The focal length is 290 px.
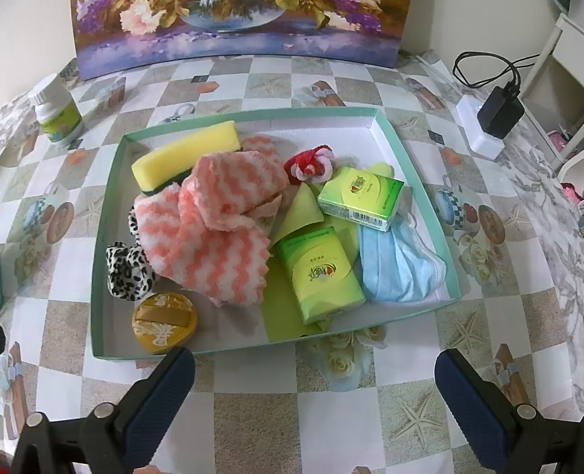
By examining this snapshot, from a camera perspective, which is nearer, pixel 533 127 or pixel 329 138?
pixel 329 138

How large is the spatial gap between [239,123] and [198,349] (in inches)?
9.05

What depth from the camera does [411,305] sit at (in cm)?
22.3

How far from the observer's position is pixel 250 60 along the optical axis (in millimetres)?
401

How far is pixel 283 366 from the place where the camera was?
198 millimetres

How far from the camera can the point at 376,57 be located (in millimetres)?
415

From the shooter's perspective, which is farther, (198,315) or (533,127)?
(533,127)

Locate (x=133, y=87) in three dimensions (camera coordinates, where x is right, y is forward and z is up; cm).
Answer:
(-25.5, 36.8, 24.5)

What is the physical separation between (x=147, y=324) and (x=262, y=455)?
0.124 m

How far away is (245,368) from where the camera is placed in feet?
0.640

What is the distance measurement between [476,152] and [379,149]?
0.548 feet

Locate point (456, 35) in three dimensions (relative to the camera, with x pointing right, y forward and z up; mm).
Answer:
(323, 417, 428)

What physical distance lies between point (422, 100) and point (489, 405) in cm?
43.5

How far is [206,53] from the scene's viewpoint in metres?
0.407

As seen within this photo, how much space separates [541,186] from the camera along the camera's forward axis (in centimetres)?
33.1

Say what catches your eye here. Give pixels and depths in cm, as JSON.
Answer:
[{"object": "tray", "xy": [111, 196], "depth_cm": 24.0}, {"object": "red-white scrunchie", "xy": [309, 164], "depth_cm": 23.8}, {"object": "pink-and-white zigzag cloth", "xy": [218, 225], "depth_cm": 18.3}, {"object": "spotted scrunchie", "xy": [129, 268], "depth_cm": 19.2}, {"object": "yellow sponge", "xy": [186, 158], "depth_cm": 22.0}, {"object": "crumpled blue mask", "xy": [401, 268], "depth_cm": 22.0}]

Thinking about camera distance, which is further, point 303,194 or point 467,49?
point 467,49

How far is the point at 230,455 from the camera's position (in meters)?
0.157
